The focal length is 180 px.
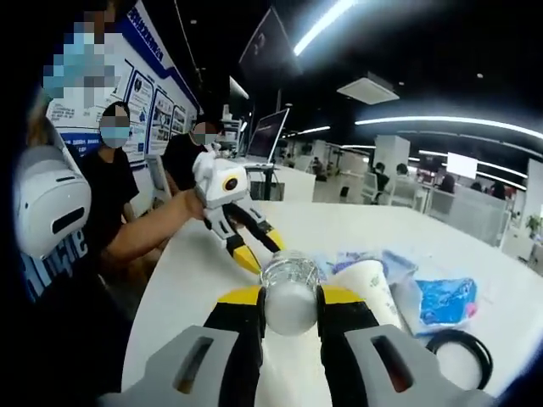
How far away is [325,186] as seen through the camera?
17.481ft

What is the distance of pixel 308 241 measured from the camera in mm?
417

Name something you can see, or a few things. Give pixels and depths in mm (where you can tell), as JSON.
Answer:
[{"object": "blue pack", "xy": [445, 300]}, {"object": "black ring", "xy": [458, 356]}, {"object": "laptop", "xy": [264, 136], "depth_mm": 797}, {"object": "table", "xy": [441, 229], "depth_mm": 607}, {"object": "paper cup", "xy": [368, 283], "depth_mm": 157}, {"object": "bottle", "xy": [289, 273], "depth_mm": 120}]

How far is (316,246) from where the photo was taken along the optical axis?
397 mm

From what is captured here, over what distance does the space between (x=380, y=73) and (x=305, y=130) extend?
10.787 feet

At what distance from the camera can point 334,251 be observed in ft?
1.243

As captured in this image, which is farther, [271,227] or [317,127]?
[317,127]

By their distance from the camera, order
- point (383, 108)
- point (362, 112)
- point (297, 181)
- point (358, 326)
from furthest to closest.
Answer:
point (362, 112) > point (383, 108) > point (297, 181) > point (358, 326)

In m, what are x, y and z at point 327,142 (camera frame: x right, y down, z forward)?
(1.277, -2.036, 5.361)

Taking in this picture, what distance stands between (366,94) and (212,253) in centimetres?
378.1

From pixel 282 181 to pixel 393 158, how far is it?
4.355 metres

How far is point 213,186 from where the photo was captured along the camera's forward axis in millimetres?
249

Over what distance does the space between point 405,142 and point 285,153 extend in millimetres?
3912

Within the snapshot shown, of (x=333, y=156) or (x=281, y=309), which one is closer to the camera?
(x=281, y=309)

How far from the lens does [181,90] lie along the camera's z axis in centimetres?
265.8

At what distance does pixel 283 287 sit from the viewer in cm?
10.2

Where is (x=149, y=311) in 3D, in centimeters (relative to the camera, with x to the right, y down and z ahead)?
(-17.5, 13.3, 14.8)

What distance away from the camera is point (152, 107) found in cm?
171.1
